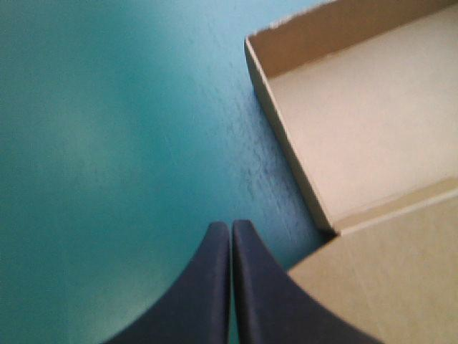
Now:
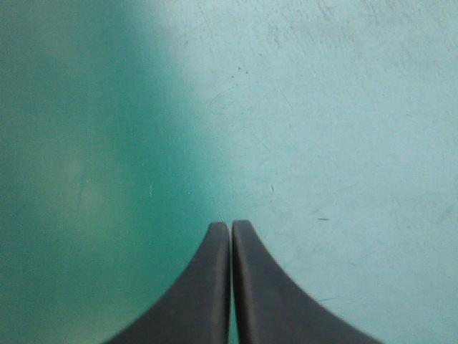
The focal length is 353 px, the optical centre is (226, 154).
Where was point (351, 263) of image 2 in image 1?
out of view
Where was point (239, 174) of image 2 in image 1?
out of view
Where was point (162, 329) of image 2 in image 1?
on the gripper
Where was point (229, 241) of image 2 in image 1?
on the gripper
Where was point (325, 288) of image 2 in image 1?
out of view
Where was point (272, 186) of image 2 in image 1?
out of view
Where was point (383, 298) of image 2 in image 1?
out of view
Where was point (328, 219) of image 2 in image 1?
out of view
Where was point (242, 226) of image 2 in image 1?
on the gripper
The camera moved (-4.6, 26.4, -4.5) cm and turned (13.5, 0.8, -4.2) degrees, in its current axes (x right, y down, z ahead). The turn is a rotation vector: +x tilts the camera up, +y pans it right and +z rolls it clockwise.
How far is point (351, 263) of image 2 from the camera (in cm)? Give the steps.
Same point in image 1: out of view, so can't triangulate
Depth ≈ 27.4 cm
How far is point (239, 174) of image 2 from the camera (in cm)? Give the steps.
Same point in image 1: out of view, so can't triangulate
Depth ≈ 31.6 cm
